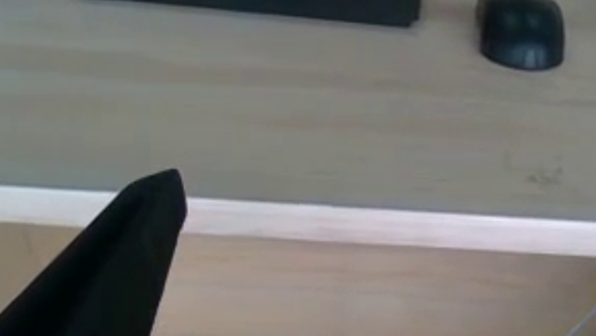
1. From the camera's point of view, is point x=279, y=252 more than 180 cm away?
No
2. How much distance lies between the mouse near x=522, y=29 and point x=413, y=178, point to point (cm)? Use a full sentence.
As the crow flies, the mouse near x=522, y=29 to point x=413, y=178 is 14.5 cm.
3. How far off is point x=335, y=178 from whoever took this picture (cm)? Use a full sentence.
Relative to the camera, point x=335, y=178 sits at a depth of 28.0 cm.
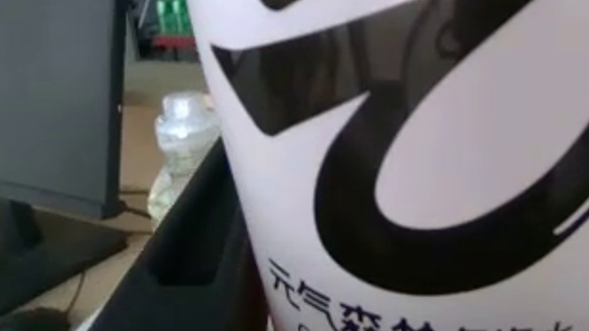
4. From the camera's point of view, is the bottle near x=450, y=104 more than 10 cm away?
No
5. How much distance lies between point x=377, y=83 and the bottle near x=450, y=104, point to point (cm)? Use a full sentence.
As the crow flies, point x=377, y=83 to the bottle near x=450, y=104 is 0.7 cm.
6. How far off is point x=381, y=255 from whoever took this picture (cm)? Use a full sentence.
Relative to the camera, point x=381, y=255 sits at a depth of 6.8 cm.
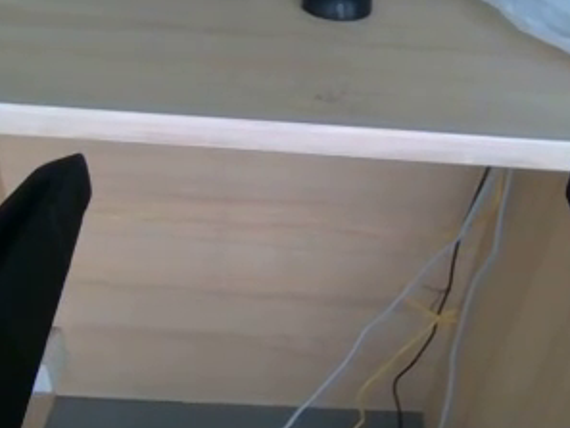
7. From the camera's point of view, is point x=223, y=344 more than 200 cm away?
No
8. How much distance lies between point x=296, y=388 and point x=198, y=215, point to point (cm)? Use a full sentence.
As the crow flies, point x=296, y=388 to point x=198, y=215 is 43.6 cm.
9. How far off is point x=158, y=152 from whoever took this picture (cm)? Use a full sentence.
Relative to the camera, point x=158, y=152 sits at a depth of 84.3 cm.
